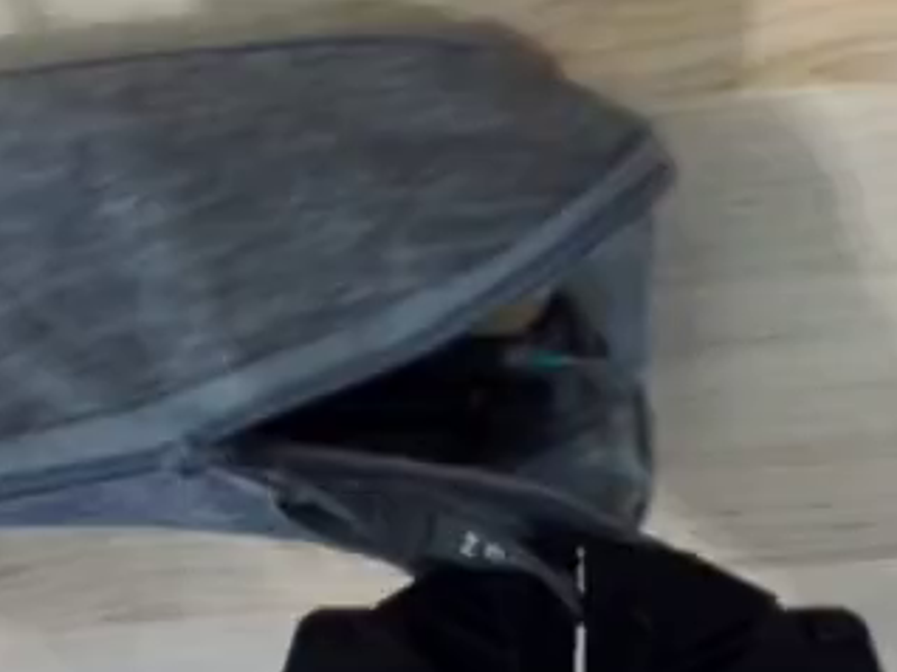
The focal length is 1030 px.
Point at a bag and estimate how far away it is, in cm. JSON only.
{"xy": [218, 286], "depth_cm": 16.7}
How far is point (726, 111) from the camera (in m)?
0.230
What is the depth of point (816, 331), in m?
0.263
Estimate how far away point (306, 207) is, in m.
0.165
